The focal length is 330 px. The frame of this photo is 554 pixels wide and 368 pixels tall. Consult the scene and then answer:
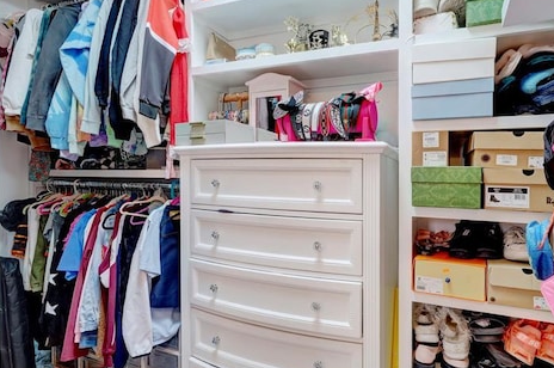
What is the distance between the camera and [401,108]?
122cm

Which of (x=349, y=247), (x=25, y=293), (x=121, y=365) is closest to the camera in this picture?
(x=349, y=247)

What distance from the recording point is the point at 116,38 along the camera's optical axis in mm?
1597

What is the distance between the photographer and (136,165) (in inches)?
77.5

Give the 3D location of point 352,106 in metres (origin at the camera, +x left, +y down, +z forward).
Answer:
(-0.30, -0.30, 1.28)

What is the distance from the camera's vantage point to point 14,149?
2.17 metres

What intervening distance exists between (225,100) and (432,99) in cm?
106

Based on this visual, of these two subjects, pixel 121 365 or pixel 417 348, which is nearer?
pixel 417 348

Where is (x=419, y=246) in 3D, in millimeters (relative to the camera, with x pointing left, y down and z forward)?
(-579, 253, 1317)

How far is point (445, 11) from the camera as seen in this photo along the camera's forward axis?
1.20 m

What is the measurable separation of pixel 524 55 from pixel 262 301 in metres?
1.29

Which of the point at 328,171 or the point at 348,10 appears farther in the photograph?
the point at 348,10

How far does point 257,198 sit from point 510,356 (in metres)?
1.06

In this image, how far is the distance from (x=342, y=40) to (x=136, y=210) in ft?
4.16

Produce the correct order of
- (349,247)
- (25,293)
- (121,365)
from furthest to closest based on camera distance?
(25,293)
(121,365)
(349,247)

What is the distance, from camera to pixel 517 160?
1.05m

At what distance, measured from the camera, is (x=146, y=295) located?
1.50 metres

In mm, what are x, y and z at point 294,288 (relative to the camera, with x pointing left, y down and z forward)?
(-64, 368, 1177)

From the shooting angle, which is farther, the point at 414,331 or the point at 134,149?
the point at 134,149

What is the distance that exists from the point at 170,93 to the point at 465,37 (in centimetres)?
130

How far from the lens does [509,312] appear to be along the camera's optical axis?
1072 mm

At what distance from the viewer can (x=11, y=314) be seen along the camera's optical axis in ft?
5.86

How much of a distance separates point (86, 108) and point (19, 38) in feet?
1.98
